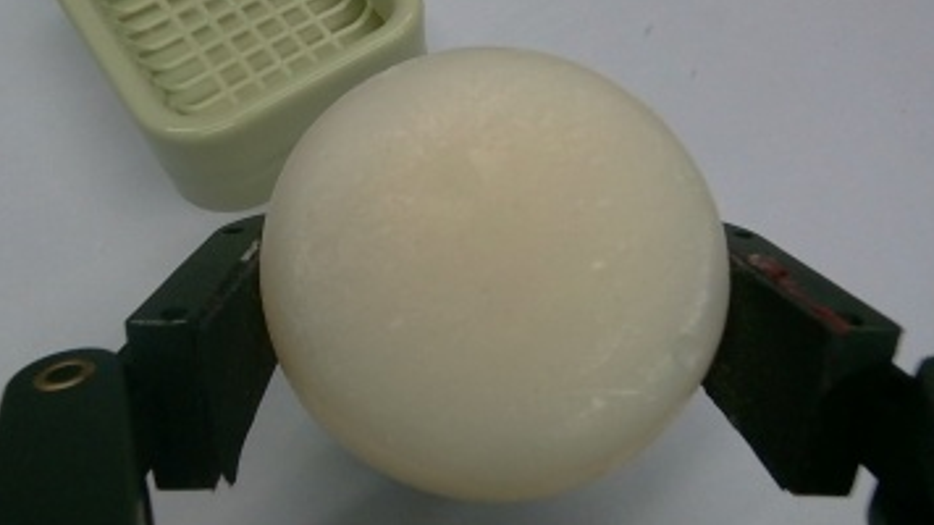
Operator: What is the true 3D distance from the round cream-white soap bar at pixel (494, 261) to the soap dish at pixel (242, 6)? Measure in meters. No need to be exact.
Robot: 0.14 m
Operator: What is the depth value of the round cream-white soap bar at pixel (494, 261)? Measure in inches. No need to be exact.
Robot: 3 in
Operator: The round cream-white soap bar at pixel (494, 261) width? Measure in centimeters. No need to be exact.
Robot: 6 cm
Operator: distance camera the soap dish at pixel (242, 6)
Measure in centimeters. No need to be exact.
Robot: 18 cm
